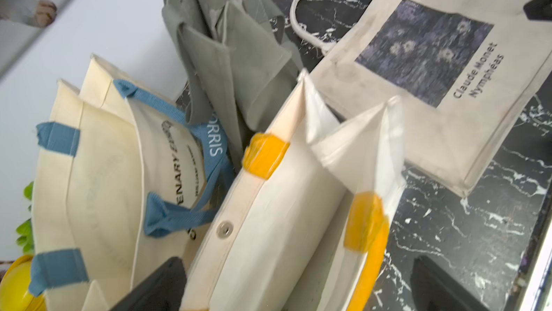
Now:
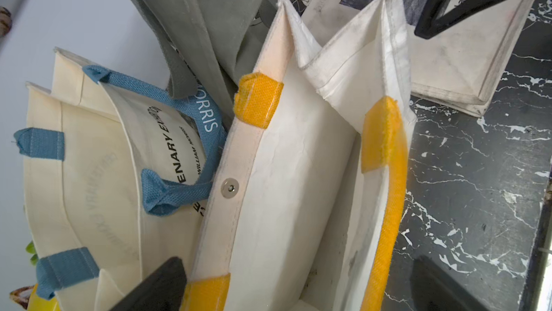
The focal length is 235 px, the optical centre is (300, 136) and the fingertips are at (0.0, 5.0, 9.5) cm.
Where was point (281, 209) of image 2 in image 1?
[266, 252]
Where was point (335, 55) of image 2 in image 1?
[338, 138]
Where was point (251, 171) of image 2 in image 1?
[247, 216]
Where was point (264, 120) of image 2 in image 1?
[267, 172]
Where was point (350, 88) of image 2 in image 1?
[348, 158]
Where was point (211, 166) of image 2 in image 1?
[209, 192]
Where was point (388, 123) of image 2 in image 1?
[371, 217]
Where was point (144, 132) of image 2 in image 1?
[156, 153]
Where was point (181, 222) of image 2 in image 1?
[173, 244]
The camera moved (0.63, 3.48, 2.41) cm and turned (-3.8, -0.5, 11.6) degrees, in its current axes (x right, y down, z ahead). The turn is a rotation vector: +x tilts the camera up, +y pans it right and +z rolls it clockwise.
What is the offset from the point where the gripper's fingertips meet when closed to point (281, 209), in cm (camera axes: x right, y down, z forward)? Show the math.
Match in image 1: (266, 252)
Lens distortion: small, but non-square pixels can throw off triangulation
Depth: about 21.6 cm
Right of the camera: about -1.7 cm
Down from the camera: about 6.3 cm
From the fingertips = (right, down, depth) - fingertips = (-1.7, 6.3, 21.6) - (0.0, 5.0, 9.5) = (-1.7, 1.3, 12.1) cm
Would closing now pinch that exact spot? no
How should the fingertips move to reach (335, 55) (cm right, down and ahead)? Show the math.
Match in image 1: (338, 138)
Lens distortion: small, but non-square pixels can throw off triangulation
Depth: about 16.3 cm
Right of the camera: about 2.4 cm
Down from the camera: about -5.3 cm
From the fingertips = (right, down, depth) - fingertips = (2.4, -5.3, 16.3) - (0.0, 5.0, 9.5) = (2.4, -10.3, 6.8) cm
Would closing now pinch that exact spot? no
